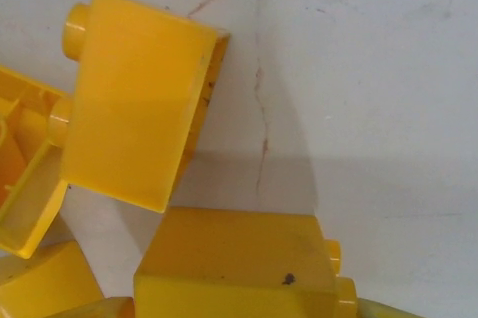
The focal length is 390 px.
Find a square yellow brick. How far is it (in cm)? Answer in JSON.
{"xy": [234, 287], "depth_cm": 7.1}
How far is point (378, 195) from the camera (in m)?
0.097
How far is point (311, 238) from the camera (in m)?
0.090
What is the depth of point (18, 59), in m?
0.091
